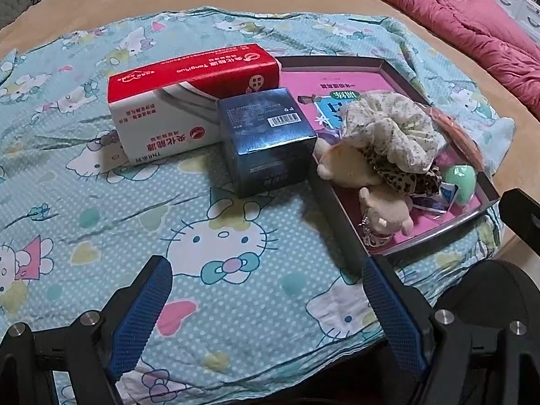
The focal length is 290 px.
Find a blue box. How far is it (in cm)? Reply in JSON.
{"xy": [268, 136], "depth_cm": 24.1}
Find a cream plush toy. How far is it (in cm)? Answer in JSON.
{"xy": [387, 208], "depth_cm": 22.5}
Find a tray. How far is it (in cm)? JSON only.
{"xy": [322, 82], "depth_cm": 39.8}
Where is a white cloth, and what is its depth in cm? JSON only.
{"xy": [387, 122], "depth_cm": 21.7}
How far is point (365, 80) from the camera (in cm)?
42.3
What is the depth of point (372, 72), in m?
0.44
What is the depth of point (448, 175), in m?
0.28
